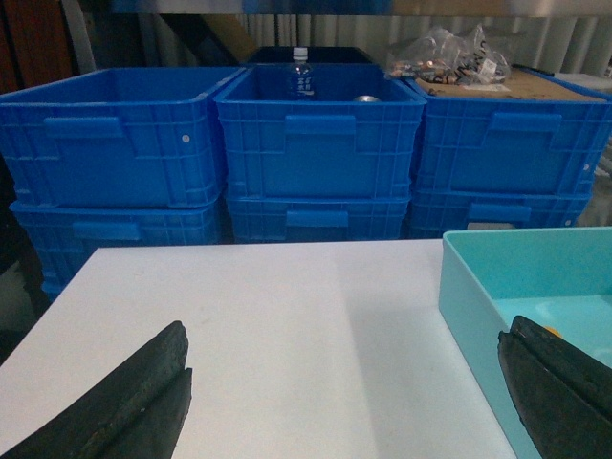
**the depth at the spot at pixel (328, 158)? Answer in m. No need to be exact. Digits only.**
0.60

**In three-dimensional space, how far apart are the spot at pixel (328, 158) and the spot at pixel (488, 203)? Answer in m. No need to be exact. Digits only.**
0.30

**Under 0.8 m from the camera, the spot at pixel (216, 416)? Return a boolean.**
true

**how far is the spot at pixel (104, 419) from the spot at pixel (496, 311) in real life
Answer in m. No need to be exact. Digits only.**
0.32

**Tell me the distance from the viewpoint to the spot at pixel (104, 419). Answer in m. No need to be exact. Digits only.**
0.07

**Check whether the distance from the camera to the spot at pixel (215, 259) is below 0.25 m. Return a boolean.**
false

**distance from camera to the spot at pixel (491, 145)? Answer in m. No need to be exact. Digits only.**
0.63

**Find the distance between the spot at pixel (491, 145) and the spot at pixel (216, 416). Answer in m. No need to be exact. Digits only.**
0.57

